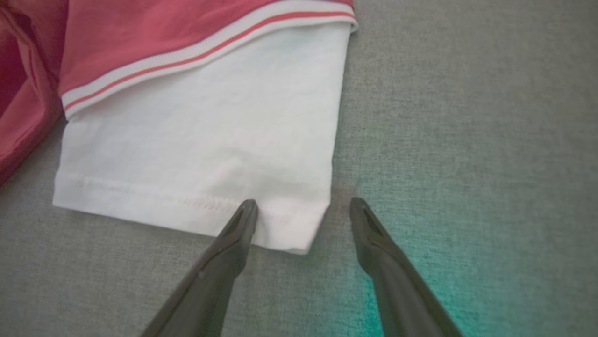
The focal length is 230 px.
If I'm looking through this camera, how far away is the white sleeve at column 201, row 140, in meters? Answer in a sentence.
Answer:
The z-distance from the camera to the white sleeve at column 201, row 140 is 0.112 m.
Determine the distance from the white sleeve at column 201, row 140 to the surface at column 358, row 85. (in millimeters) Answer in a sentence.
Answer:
Between the white sleeve at column 201, row 140 and the surface at column 358, row 85, the distance is 83 mm.
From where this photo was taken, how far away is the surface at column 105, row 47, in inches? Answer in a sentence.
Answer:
Seen from the camera, the surface at column 105, row 47 lies at a depth of 4.9 in.
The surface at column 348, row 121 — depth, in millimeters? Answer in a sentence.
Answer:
Relative to the camera, the surface at column 348, row 121 sits at a depth of 110 mm.
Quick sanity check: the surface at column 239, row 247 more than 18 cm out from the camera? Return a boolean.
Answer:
False
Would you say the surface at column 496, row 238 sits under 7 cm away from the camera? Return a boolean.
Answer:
False
